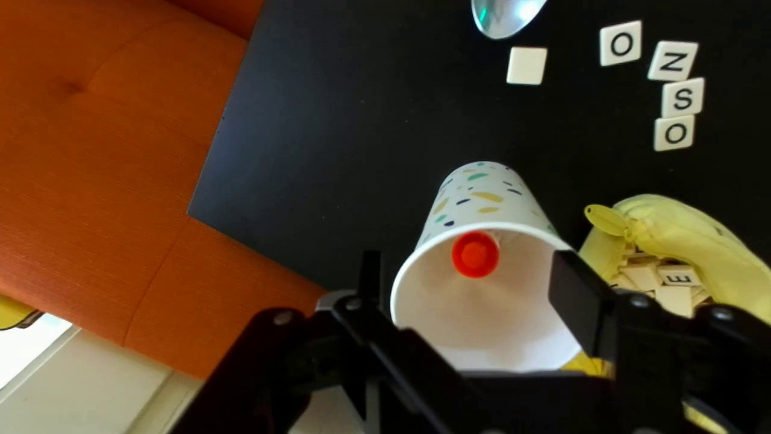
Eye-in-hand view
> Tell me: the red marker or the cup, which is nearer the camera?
the red marker
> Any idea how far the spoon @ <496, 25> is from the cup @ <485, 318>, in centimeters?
Roughly 15.1 cm in a straight line.
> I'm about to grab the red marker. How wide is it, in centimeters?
My estimate is 1.8 cm.
